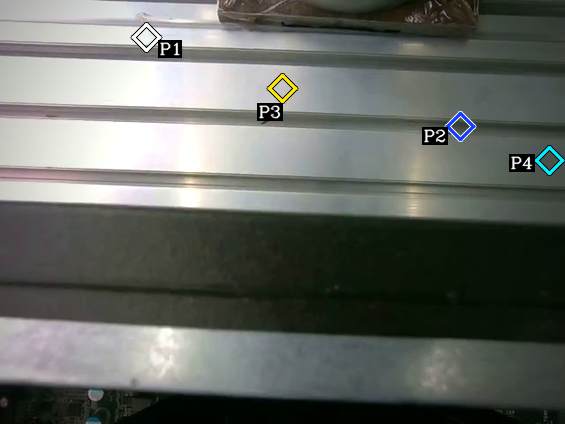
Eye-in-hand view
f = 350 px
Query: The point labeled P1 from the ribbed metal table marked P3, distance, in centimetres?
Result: 9.3
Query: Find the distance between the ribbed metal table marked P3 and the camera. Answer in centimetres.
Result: 21.7
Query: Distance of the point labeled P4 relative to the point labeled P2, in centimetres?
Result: 5.7
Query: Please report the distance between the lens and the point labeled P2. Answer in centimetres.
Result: 21.7
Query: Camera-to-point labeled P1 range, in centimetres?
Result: 22.0
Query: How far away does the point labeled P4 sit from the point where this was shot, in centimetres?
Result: 21.2
